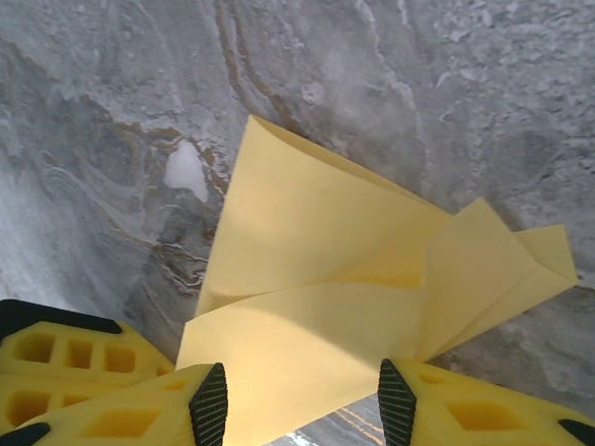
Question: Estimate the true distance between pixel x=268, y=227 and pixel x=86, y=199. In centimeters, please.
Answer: 10.5

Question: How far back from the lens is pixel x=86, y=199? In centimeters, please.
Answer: 17.1

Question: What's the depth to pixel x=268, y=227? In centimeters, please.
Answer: 10.9

